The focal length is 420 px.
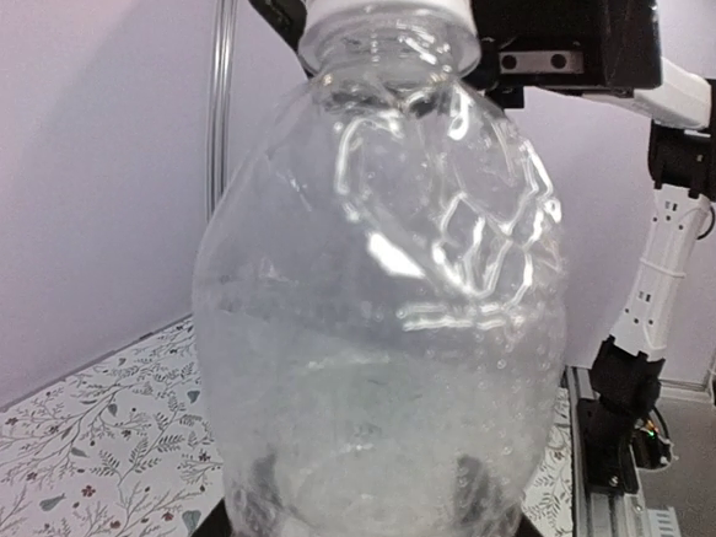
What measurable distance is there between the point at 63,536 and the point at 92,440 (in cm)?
15.4

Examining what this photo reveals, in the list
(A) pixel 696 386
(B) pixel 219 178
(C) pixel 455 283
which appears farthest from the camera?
(B) pixel 219 178

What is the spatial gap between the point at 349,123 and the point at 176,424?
1.727 ft

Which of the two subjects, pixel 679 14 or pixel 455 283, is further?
pixel 679 14

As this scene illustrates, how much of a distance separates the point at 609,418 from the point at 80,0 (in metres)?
0.94

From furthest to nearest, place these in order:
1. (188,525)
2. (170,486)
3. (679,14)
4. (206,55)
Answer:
(206,55)
(679,14)
(170,486)
(188,525)

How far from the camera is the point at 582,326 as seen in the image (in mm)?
644

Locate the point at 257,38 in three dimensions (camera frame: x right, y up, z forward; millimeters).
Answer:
(-205, 463, 744)

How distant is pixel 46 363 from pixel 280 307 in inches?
26.92

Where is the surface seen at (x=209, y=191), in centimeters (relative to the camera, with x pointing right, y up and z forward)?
(-31.6, 16.4, 84.3)

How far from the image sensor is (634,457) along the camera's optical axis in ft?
1.39

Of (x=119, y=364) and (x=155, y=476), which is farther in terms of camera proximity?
(x=119, y=364)

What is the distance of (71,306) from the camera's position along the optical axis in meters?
0.56

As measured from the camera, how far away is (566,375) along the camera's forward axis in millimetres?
645

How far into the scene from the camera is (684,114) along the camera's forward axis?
289 mm

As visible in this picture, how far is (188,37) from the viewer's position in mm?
681

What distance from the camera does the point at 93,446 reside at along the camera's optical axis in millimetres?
407

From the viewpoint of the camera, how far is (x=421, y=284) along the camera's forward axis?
5.4 cm

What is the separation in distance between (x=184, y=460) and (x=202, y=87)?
684 millimetres

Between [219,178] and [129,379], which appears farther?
[219,178]

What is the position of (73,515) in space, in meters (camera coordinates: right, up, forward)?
(-0.288, -0.249, 0.304)

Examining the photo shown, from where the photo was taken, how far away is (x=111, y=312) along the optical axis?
0.64 metres

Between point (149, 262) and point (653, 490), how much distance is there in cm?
86.7
